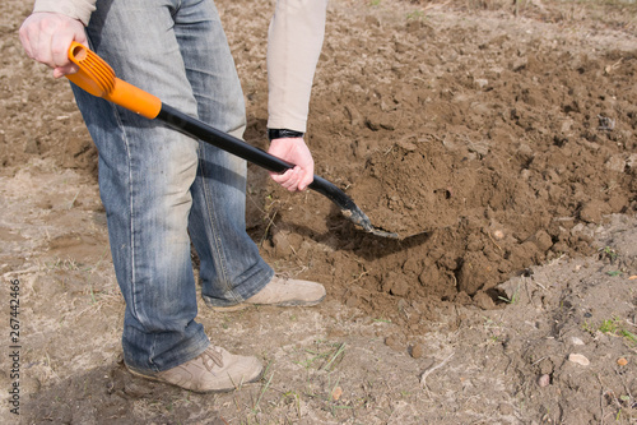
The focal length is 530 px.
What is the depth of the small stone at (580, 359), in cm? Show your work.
Edge pixels: (568, 355), (590, 363)
Real size ≈ 8.9 cm
Apparent size = √((590 - 568)² + (363 - 355)²) = 23 px
Depth = focal length · real size / apparent size = 530 · 8.9 / 23 = 205.1 cm
